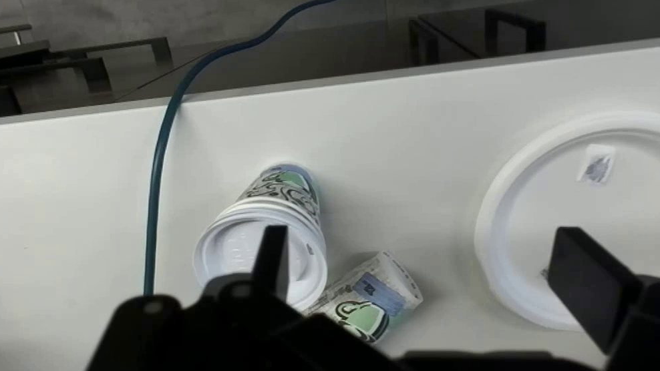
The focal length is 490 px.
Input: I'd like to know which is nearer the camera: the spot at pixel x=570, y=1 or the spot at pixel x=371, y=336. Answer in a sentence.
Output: The spot at pixel x=371, y=336 is closest.
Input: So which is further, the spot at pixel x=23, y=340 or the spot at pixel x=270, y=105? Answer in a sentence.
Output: The spot at pixel x=23, y=340 sits farther back.
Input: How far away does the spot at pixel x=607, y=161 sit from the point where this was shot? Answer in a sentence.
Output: It's 0.44 meters away.
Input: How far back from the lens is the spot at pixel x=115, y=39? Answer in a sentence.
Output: It's roughly 1.34 meters from the lens.
